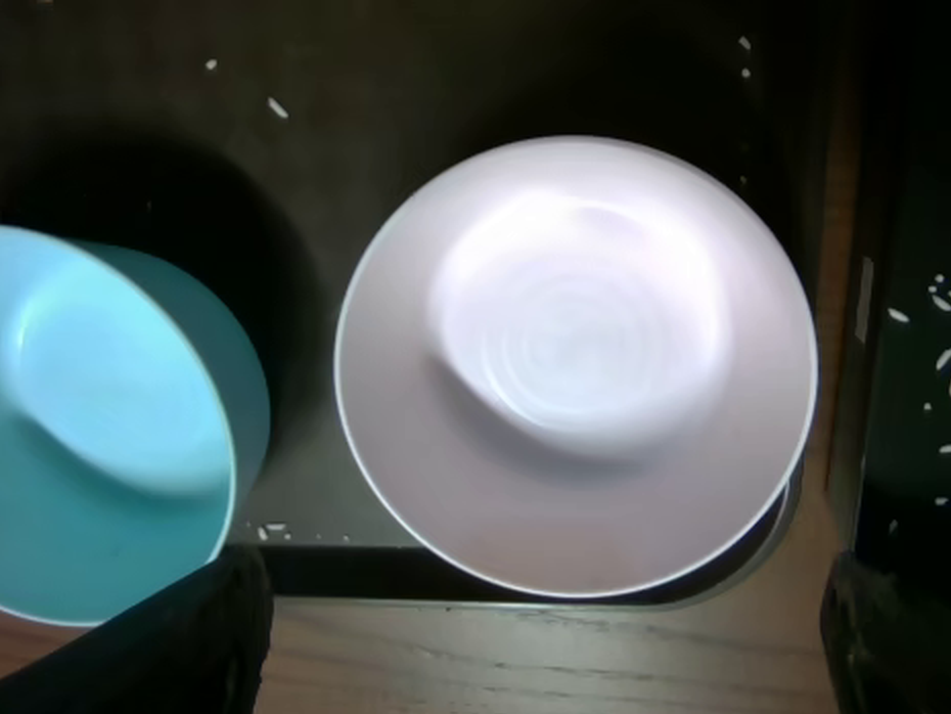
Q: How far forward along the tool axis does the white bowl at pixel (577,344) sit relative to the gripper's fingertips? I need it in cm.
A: 12.0 cm more.
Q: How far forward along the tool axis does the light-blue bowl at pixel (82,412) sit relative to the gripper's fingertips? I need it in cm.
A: 12.9 cm more.
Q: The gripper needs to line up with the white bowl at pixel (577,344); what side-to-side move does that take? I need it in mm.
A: Roughly 12 mm right.
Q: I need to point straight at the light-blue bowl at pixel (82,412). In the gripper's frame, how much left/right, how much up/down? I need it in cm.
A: Move 16.0 cm left and 3.9 cm down.
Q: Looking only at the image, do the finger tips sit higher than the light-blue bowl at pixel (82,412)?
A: No.
